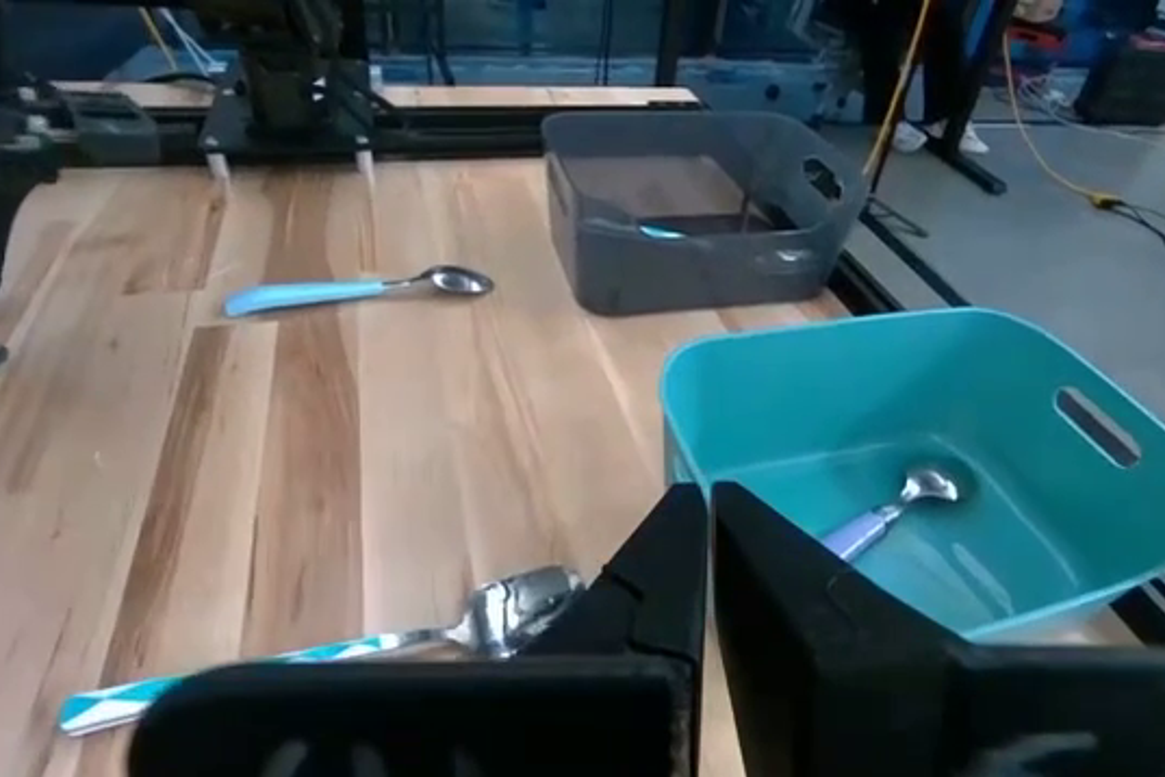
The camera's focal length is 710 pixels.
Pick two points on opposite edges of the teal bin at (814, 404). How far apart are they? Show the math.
Actual size ≈ 20.0 cm
Edge pixels: (727, 337), (1164, 568)
Apparent size = sqrt((1164 - 727)^2 + (568 - 337)^2) = 494 px
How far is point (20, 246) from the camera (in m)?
0.437
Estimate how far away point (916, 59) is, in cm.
235.3
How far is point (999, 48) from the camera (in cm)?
287.4
